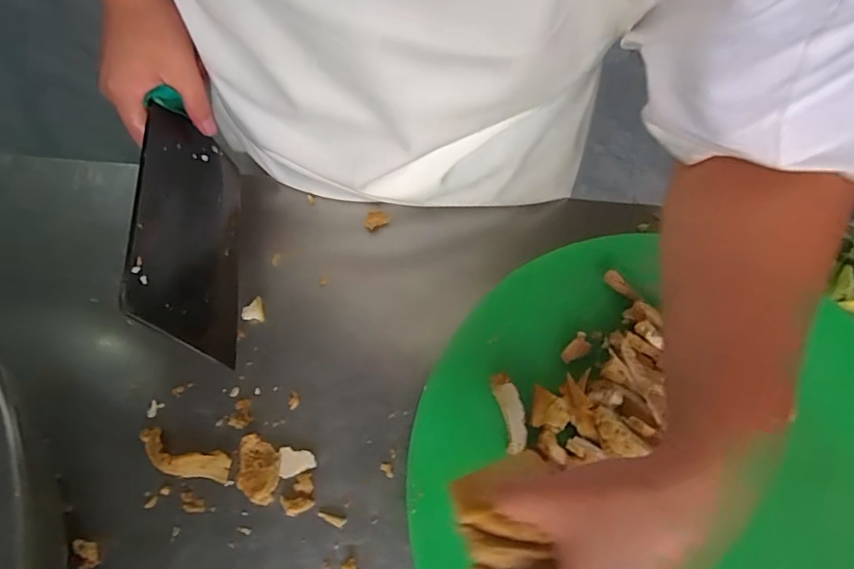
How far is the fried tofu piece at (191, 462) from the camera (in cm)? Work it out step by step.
Endpoints: (140, 438), (230, 471)
Real size: about 7.5 cm
Size in pixels = sqrt((230 - 140)^2 + (471 - 438)^2) = 96 px
Focal length: about 510 px
Depth = focal length * real size / size in pixels = 510 * 7.5 / 96 = 39.8 cm
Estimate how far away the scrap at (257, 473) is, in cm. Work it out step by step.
Endpoints: (261, 437), (255, 504)
Real size: about 5.3 cm
Size in pixels = sqrt((261 - 255)^2 + (504 - 437)^2) = 67 px
Depth = focal length * real size / size in pixels = 510 * 5.3 / 67 = 40.3 cm
